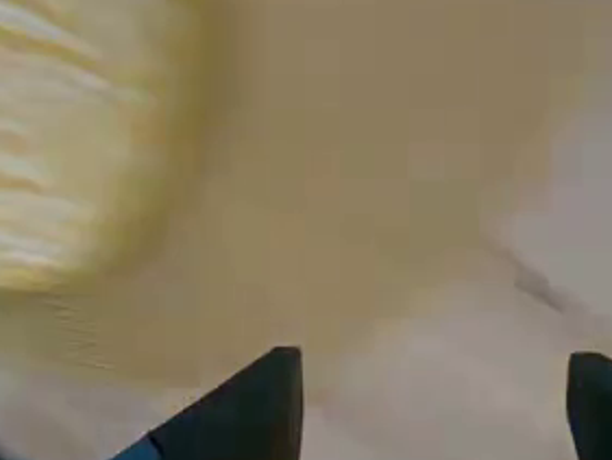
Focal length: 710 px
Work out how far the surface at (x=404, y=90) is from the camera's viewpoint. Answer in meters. Close to 0.159 m.
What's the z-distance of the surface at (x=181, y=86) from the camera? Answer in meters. The camera is 0.182 m from the surface at (x=181, y=86).
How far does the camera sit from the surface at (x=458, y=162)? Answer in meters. Around 0.163 m.
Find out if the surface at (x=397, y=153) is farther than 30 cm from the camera No
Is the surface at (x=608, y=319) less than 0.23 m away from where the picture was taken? Yes
